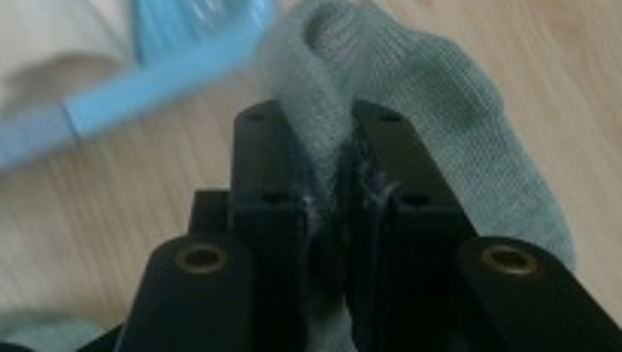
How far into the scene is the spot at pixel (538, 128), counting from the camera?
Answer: ~30.5 centimetres.
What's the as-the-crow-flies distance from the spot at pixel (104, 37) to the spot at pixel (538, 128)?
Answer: ~19.3 centimetres.
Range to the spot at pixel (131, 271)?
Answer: ~24.9 centimetres.
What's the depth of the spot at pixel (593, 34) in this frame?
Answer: ~31.8 centimetres.
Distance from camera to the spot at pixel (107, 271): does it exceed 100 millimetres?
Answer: Yep.
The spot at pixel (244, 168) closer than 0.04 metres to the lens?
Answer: Nope.
